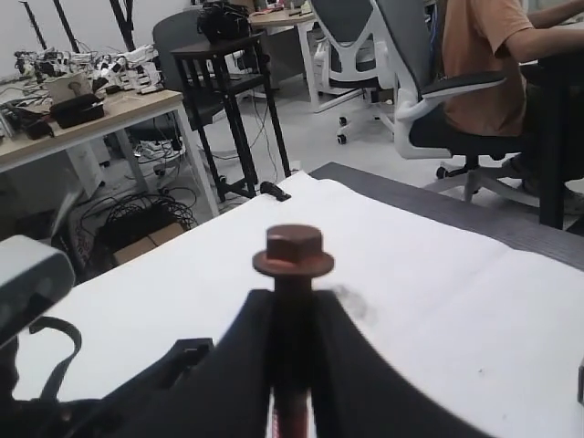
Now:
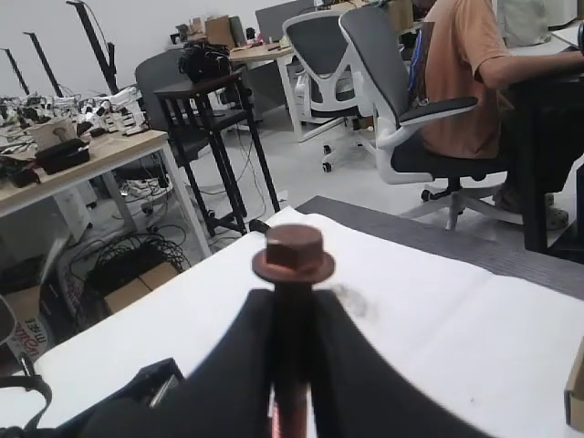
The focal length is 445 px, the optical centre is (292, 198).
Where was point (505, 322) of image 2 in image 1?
[519, 296]
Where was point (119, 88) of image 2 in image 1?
[135, 46]
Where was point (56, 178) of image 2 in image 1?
[69, 132]
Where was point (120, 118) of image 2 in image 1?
[136, 76]
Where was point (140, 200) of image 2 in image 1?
[152, 161]
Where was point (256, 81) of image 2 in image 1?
[275, 48]
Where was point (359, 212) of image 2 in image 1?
[374, 180]
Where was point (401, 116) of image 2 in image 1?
[423, 88]
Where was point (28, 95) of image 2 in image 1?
[45, 50]
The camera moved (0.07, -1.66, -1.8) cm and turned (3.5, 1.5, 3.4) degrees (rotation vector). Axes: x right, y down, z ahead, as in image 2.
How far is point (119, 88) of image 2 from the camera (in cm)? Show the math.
Match in image 1: (135, 46)
Lens distortion: small
With the camera's turn undone = (135, 46) rotated by (-3.5, -1.5, -3.4) degrees = (117, 84)
Disparity in y = 84 - 88 = -4 px, too small to triangulate
Depth: about 208.0 cm
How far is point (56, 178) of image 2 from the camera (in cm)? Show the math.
Match in image 1: (69, 132)
Lens distortion: small
With the camera's turn undone = (69, 132) rotated by (-3.5, -1.5, -3.4) degrees = (53, 173)
Disparity in y = 173 - 178 = -5 px, too small to triangulate
Depth: about 154.0 cm
